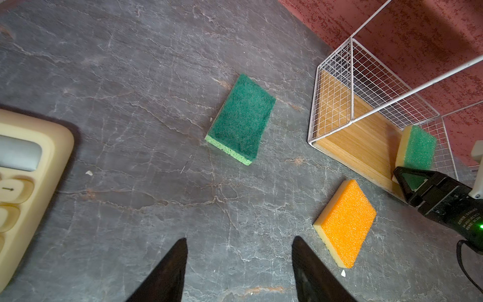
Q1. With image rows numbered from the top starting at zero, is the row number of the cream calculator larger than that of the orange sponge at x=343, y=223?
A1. No

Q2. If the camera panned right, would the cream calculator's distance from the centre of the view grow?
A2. Yes

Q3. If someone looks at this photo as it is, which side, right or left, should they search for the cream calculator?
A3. Left

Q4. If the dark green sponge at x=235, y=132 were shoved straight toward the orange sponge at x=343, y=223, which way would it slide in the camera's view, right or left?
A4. Right

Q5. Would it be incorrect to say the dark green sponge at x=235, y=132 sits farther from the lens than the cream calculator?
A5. No

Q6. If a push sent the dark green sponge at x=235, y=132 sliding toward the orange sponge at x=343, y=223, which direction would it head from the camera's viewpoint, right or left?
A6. Right

